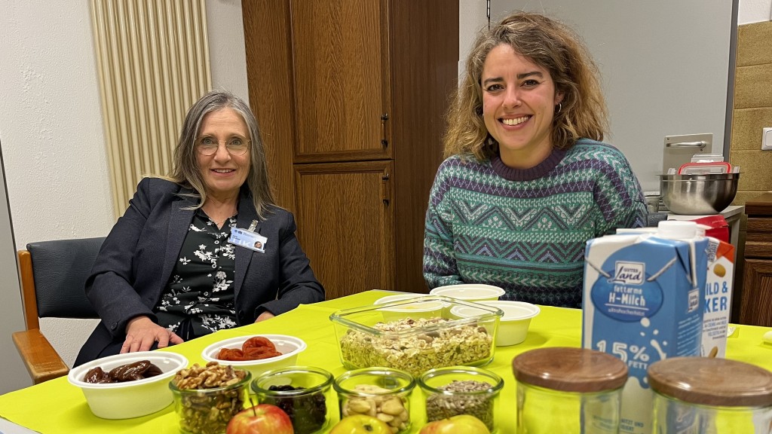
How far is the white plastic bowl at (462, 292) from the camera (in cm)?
125.8
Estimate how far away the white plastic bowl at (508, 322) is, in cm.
104.3
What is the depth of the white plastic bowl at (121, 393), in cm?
78.8
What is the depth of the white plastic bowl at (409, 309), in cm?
103.7
